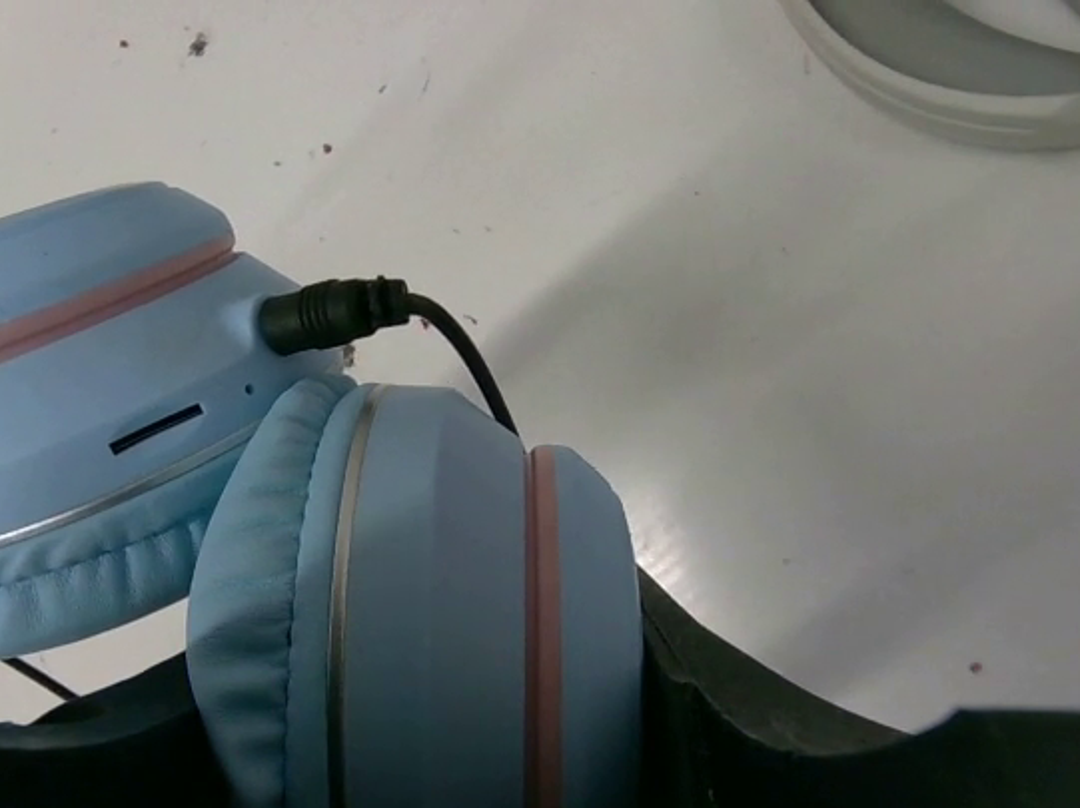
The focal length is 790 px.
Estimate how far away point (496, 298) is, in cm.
29.4
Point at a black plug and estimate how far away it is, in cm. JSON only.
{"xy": [328, 314], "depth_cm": 11.5}
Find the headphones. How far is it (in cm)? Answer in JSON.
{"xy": [92, 447], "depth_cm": 10.6}
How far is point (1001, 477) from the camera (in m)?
0.224
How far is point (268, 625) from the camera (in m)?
0.084
